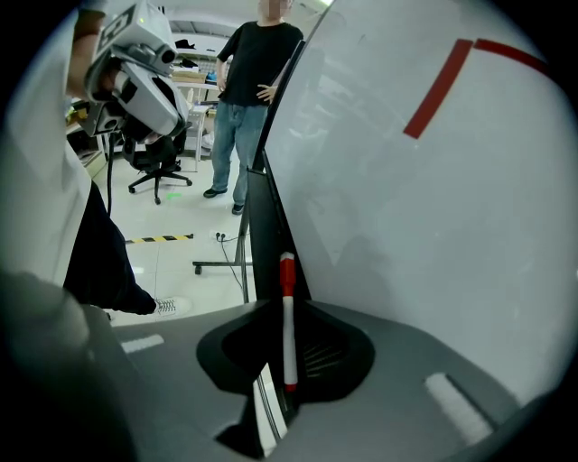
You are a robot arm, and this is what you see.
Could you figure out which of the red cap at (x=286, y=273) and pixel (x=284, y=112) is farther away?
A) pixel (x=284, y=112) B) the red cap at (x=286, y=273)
A) pixel (x=284, y=112)
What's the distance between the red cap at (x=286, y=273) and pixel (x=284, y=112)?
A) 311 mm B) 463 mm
A) 311 mm
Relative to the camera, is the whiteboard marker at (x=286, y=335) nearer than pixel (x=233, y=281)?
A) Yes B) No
A) Yes
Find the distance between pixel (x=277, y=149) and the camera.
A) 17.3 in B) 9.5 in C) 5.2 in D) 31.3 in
B) 9.5 in
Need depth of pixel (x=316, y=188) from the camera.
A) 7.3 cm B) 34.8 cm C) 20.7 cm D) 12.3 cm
D) 12.3 cm
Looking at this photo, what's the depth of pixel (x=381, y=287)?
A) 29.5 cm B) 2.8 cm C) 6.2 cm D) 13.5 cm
C) 6.2 cm
